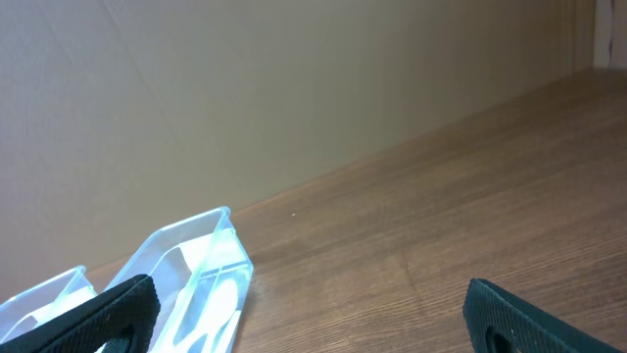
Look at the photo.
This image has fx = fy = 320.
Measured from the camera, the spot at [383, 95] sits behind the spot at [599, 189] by 24.7 cm.
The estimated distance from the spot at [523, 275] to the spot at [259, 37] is 48.7 cm.
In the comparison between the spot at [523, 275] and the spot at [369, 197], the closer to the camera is the spot at [523, 275].
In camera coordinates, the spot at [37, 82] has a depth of 53.1 cm.
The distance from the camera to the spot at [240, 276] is 42.3 cm.
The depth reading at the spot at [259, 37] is 52.7 cm.
